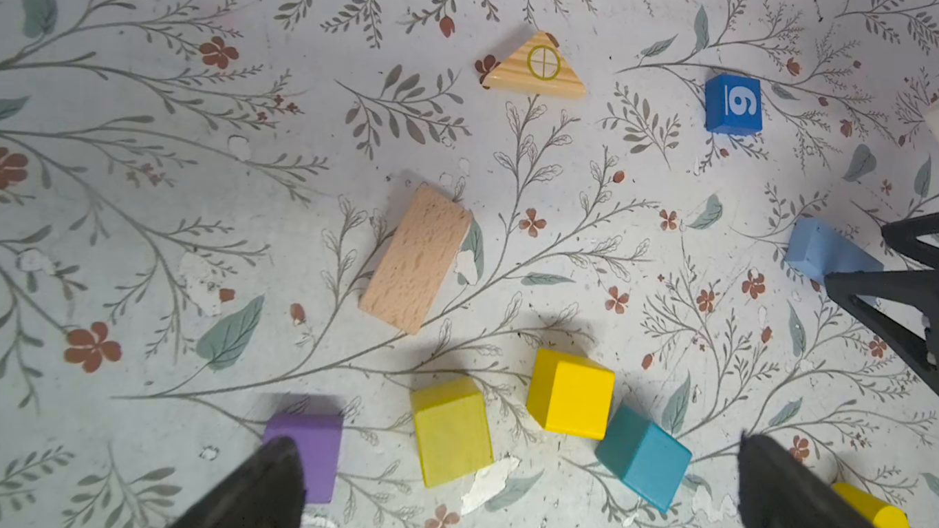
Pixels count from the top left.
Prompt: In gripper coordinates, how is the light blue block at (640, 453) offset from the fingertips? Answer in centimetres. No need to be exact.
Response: The TCP reaches the light blue block at (640, 453) after a tool-frame translation of 6 cm right, 11 cm down and 8 cm forward.

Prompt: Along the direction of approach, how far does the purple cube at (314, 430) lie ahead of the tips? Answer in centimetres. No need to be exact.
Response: Along the gripper's pointing direction, the purple cube at (314, 430) lies ahead of the fingertips by 7 cm.

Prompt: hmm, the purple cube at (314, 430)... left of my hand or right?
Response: To grasp the purple cube at (314, 430), the jaws have to slide left.

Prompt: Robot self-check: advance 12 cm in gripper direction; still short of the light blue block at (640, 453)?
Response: No

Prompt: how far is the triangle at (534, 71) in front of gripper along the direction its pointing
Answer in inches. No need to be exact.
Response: The approach-axis offset between the TCP and the triangle at (534, 71) is 7 in.

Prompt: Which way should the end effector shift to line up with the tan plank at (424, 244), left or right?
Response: Measured against the claw, the tan plank at (424, 244) lies left.

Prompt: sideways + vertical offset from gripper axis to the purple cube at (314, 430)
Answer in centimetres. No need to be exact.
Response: In the gripper's own frame, pointing the fingers straight at the purple cube at (314, 430) calls for a shift of 9 cm left and 8 cm down.

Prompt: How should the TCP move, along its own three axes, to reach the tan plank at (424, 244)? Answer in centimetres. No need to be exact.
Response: In the gripper frame, the offset from the fingertips to the tan plank at (424, 244) is 5 cm left, 3 cm down and 13 cm forward.

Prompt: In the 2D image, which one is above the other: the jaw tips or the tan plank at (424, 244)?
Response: In the 2D image, the tan plank at (424, 244) is above the jaw tips.

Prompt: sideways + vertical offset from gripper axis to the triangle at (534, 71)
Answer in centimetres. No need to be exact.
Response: Aligning the claw with the triangle at (534, 71) in the gripper frame takes 1 cm right and 3 cm up.

